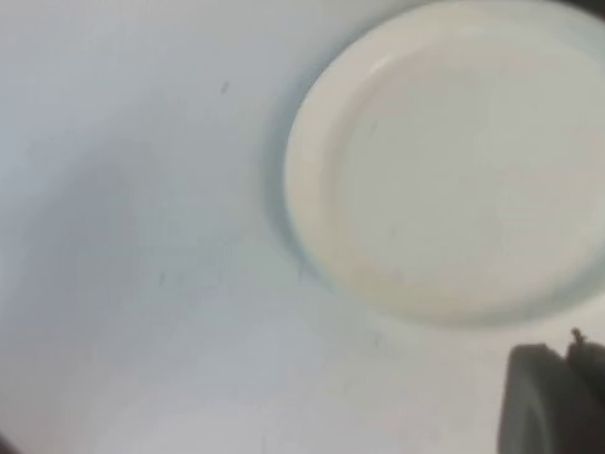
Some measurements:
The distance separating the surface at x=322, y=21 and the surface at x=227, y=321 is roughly 0.190 m.
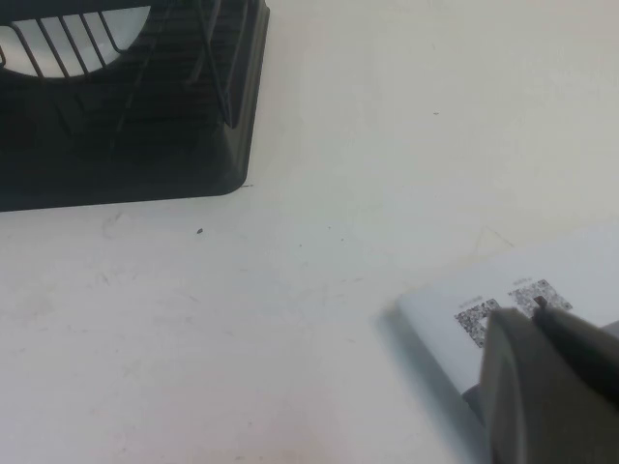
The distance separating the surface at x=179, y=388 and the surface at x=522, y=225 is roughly 0.196 m.
